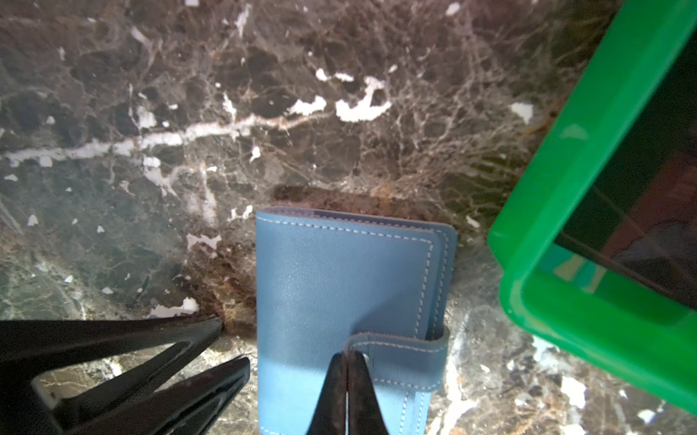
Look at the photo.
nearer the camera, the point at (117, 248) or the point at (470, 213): The point at (470, 213).
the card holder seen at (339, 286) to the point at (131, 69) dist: 128 mm.
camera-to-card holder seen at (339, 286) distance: 96 mm.
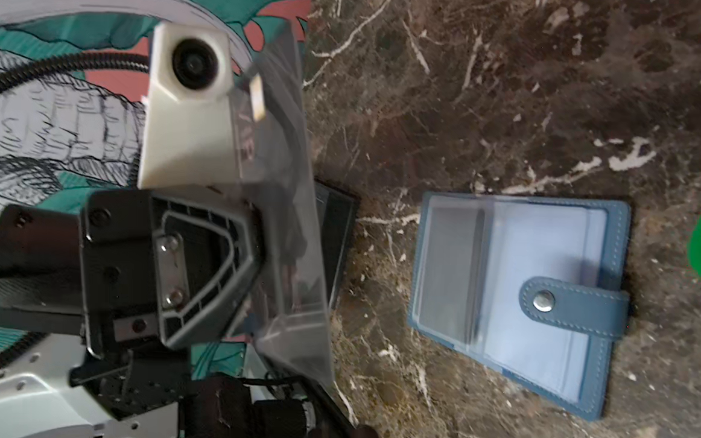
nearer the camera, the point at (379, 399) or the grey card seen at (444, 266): The grey card seen at (444, 266).
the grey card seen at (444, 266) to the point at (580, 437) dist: 124 mm.
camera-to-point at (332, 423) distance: 422 mm.
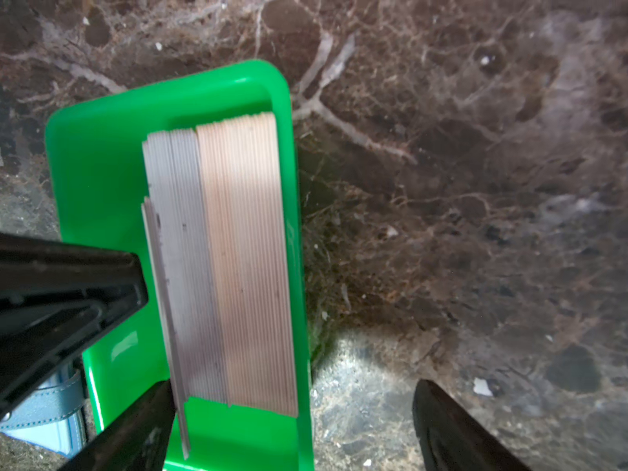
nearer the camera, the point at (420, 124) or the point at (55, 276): The point at (55, 276).
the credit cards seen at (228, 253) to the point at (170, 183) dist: 29 mm.
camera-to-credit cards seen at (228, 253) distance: 81 mm.
